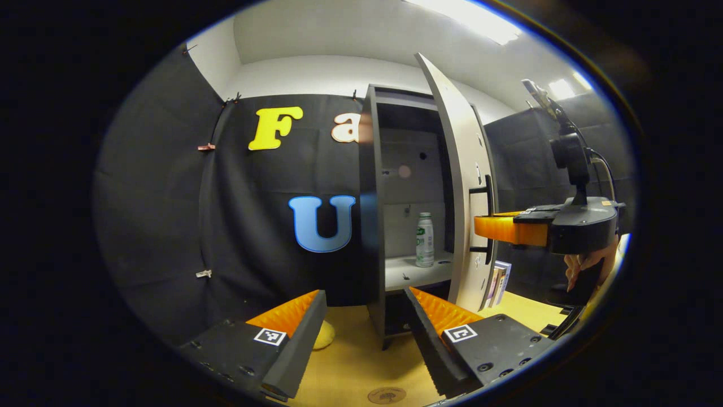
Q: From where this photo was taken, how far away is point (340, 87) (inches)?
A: roughly 38.9 in
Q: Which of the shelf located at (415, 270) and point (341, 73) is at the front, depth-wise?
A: the shelf located at (415, 270)
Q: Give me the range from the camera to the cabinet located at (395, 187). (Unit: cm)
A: roughly 73.0 cm
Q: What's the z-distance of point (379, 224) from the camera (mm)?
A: roughly 406 mm
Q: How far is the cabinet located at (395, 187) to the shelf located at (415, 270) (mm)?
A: roughly 381 mm
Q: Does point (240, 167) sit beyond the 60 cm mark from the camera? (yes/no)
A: yes
